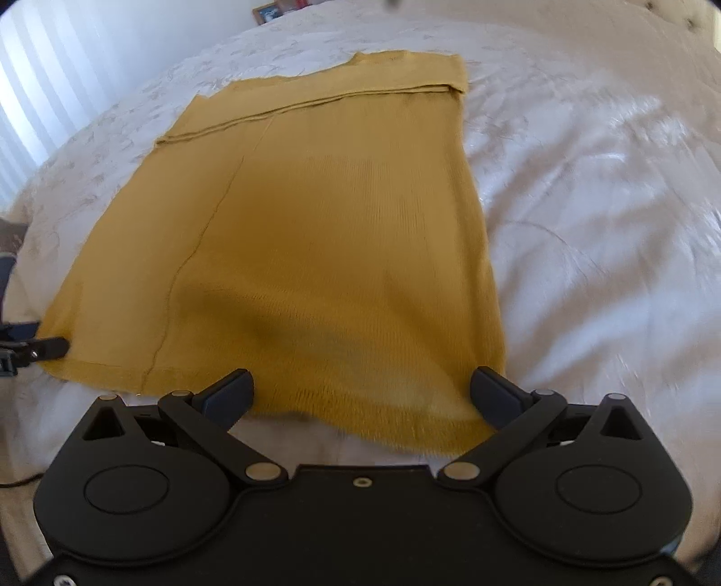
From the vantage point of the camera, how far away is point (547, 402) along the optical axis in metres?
0.081

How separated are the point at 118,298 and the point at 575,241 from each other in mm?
321

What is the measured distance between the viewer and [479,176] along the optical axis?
0.208 meters

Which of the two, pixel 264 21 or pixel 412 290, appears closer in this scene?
pixel 412 290

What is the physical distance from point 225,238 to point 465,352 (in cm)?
17.1

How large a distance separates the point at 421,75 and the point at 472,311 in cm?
32.2

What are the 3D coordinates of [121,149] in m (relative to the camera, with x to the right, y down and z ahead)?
(-0.427, -0.262, 0.432)

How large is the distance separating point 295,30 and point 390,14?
10.17 inches

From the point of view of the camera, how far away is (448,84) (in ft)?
0.988

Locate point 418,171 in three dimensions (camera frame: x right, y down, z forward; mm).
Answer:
(38, -88, 219)

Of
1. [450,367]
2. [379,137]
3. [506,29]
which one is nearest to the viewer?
[450,367]

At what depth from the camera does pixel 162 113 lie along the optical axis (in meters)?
0.478

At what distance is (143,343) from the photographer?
18.2 cm

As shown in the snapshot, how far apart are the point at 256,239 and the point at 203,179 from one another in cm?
12.9

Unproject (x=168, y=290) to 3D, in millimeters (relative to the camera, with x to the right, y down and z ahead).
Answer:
(-133, -6, 201)

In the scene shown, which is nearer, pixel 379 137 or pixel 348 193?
pixel 348 193

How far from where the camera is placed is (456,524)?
43 millimetres

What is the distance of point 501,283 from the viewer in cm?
15.9

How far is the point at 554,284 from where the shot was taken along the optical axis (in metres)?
0.153

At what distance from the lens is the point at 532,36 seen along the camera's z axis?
41.5 centimetres

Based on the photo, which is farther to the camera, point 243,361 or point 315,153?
point 315,153

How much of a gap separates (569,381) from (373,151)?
20.8 centimetres

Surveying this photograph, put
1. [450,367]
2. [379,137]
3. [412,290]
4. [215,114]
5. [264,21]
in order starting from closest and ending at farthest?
[450,367], [412,290], [379,137], [215,114], [264,21]
